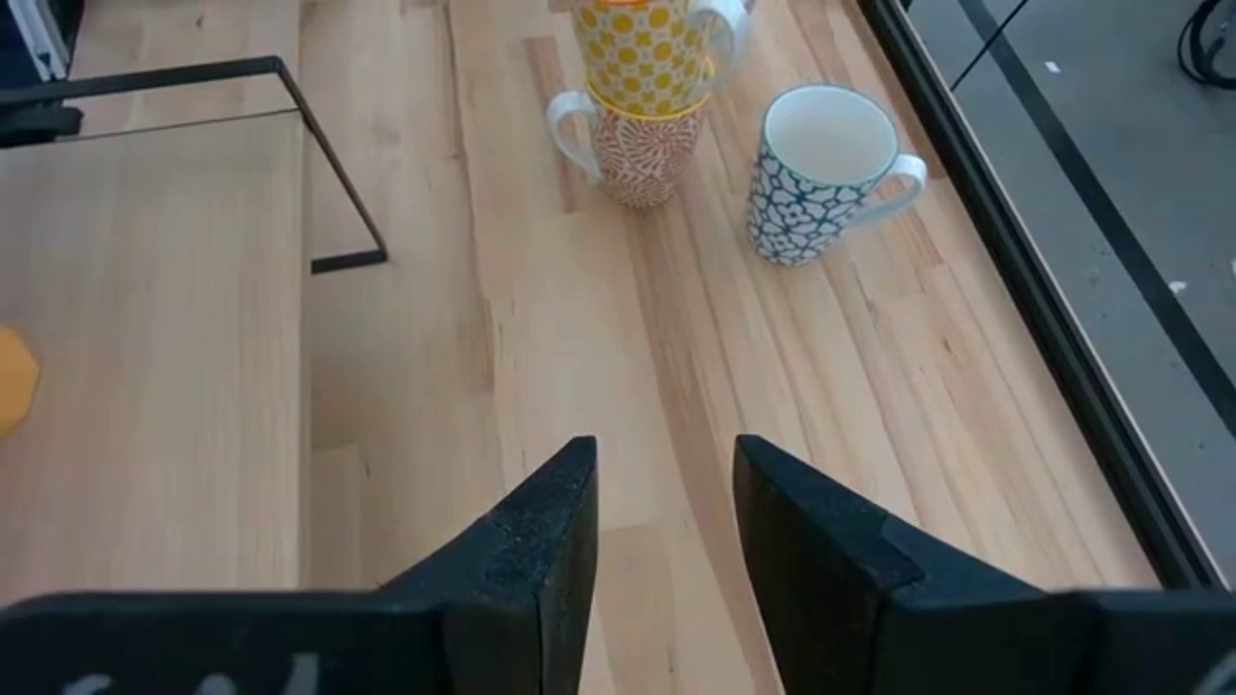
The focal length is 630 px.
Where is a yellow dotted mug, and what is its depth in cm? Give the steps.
Pixel: (649, 39)
Opposite edges: (586, 57), (738, 57)
Size in the image = 738 - 586 = 152 px
Physical size ~ 9.0 cm
Distance = focal length * physical size / size in the image = 630 * 9.0 / 152 = 37.3 cm
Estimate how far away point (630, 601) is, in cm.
38.0
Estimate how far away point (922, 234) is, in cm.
49.6
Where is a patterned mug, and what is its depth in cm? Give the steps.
Pixel: (831, 155)
Opposite edges: (779, 96), (852, 228)
Size in the image = sqrt((852 - 779)**2 + (228 - 96)**2) = 151 px
Physical size ~ 9.9 cm
Distance = focal length * physical size / size in the image = 630 * 9.9 / 151 = 41.3 cm
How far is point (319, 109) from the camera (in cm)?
53.7
